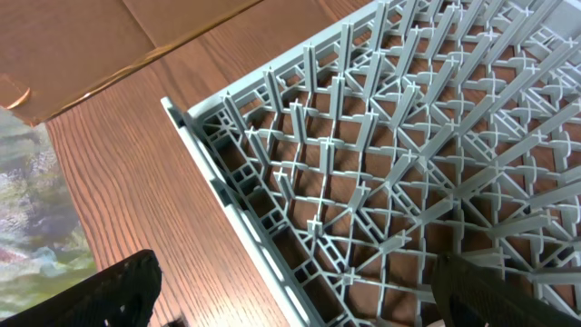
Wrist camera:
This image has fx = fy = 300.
After a 63 centimeters push forward along its pointing axis, is the end effector still shy of the grey rack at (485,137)? Answer yes or no.
no
Where's the grey rack relative to the claw, left or right?
right
